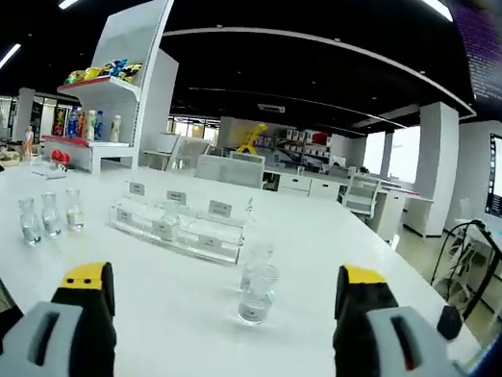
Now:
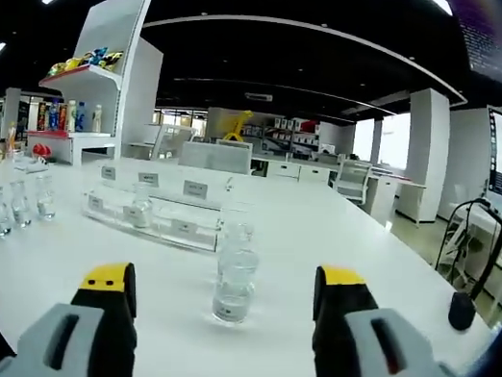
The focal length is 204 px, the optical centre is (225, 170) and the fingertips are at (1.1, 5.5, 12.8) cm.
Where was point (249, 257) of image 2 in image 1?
[272, 271]
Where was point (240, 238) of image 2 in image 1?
[264, 254]
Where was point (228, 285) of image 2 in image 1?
[254, 292]
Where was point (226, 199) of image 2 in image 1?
[248, 218]
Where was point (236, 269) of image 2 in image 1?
[261, 280]
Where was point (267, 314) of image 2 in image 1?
[283, 316]
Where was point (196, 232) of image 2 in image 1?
[221, 246]
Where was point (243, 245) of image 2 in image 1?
[266, 260]
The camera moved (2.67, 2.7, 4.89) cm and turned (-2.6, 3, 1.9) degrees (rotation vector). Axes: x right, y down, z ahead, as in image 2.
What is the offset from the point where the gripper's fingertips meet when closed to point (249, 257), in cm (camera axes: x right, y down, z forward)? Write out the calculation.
In image 1: (272, 271)
Lens distortion: too large to triangulate
Estimated depth ≈ 19.4 cm
Right of the camera ≈ 2.4 cm
Down from the camera ≈ 9.0 cm
Offset = (right, down, depth) - fingertips = (2.4, 9.0, 19.4) - (1.1, 5.5, 12.8) = (1.3, 3.5, 6.6) cm
Between the fingers? no
